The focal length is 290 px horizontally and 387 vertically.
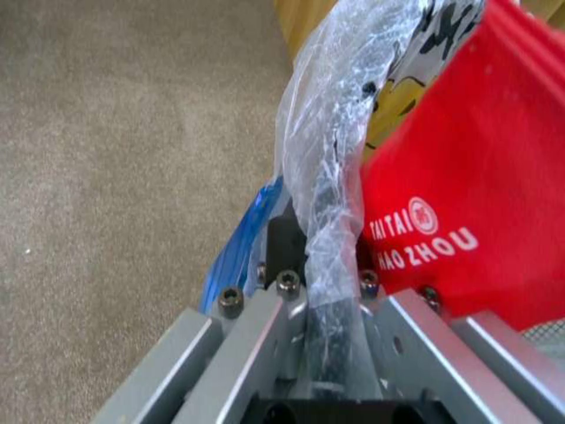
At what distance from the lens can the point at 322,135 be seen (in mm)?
109

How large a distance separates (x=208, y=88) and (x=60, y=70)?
266 millimetres

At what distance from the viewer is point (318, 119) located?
0.110m

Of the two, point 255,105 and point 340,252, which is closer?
point 340,252

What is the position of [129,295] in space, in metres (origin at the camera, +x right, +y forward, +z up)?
(-0.213, 0.403, -0.087)

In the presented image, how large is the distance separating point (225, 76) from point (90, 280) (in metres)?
0.424

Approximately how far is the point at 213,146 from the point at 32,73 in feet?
1.064

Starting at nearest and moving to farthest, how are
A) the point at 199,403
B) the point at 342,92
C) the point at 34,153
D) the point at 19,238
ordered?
1. the point at 199,403
2. the point at 342,92
3. the point at 19,238
4. the point at 34,153

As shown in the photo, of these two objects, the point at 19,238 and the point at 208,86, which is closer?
the point at 19,238

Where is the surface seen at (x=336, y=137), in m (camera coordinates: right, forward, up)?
(0.020, 0.108, 0.021)

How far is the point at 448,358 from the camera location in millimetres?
68

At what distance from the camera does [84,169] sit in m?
0.462

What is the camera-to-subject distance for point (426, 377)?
7.3 cm

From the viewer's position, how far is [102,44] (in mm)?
588

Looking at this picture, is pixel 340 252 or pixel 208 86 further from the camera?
pixel 208 86

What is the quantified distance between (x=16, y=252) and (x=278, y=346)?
0.461m

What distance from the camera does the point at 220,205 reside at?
51.1 centimetres

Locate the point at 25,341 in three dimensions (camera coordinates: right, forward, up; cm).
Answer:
(-31.0, 34.6, -11.6)

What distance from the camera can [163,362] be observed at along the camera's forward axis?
0.071m

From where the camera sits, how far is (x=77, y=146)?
18.68 inches

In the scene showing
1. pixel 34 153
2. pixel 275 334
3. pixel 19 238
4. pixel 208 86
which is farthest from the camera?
pixel 208 86

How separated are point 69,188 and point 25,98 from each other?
0.161m

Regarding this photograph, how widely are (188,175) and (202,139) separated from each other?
0.073 metres
